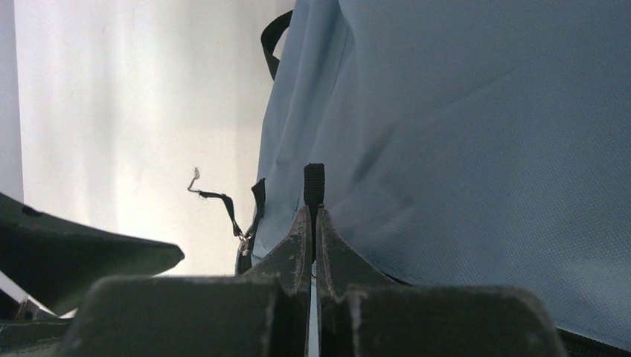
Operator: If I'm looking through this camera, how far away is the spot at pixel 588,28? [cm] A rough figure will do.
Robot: 15 centimeters.
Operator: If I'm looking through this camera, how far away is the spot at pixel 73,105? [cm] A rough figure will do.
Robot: 47 centimeters.
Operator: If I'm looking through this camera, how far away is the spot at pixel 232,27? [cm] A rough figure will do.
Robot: 34 centimeters.
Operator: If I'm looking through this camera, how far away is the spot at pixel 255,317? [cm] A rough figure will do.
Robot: 3 centimeters.
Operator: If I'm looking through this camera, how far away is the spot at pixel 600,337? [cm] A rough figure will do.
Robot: 14 centimeters.
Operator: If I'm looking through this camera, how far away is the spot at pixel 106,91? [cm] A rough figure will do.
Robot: 43 centimeters.
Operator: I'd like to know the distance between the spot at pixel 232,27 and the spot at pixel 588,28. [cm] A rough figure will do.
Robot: 30 centimeters.
